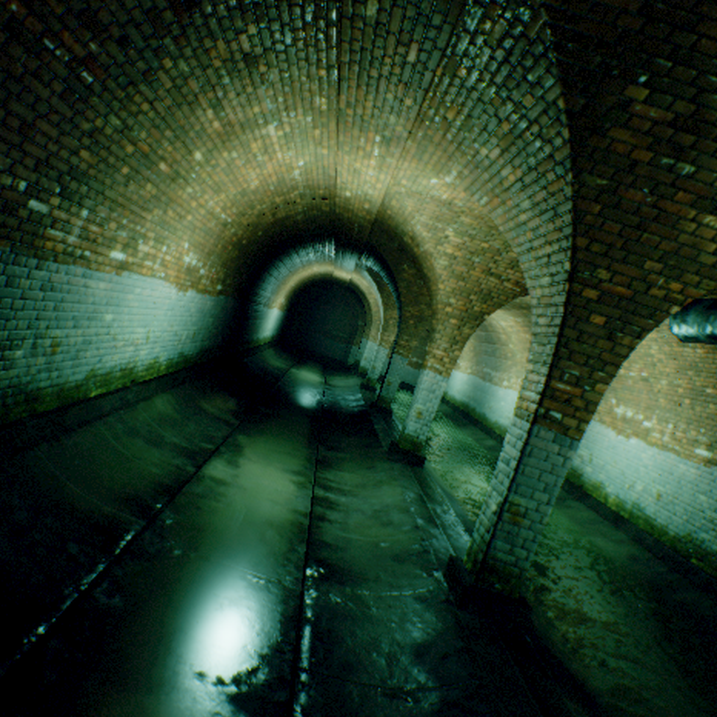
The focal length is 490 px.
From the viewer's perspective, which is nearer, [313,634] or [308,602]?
[313,634]

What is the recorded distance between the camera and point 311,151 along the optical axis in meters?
6.81

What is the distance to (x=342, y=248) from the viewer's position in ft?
47.3

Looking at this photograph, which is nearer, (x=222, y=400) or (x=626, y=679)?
(x=626, y=679)

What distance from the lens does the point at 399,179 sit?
23.5ft

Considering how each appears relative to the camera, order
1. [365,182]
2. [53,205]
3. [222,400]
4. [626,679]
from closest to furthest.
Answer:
[53,205], [626,679], [365,182], [222,400]

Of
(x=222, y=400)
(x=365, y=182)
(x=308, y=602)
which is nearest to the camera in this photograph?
(x=308, y=602)

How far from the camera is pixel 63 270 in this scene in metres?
4.37

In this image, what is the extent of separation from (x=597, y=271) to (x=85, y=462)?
17.5 ft

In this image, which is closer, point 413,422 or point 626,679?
point 626,679

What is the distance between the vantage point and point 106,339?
19.1ft

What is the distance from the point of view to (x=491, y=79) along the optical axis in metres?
3.84

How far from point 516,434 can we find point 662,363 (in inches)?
287

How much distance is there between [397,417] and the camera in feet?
56.8

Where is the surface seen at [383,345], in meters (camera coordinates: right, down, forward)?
(0.94, -0.55, 19.55)

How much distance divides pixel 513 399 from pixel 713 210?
48.7ft

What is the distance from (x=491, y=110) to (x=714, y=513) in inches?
318

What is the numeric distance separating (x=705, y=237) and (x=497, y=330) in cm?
1579

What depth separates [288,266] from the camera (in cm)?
1723

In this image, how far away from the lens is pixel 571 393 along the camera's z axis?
4.59 m

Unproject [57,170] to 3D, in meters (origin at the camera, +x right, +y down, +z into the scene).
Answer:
(-2.41, -1.51, 3.71)

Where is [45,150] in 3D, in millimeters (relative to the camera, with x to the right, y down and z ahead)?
(-2355, -1571, 3471)

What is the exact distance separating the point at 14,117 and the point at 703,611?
10233mm
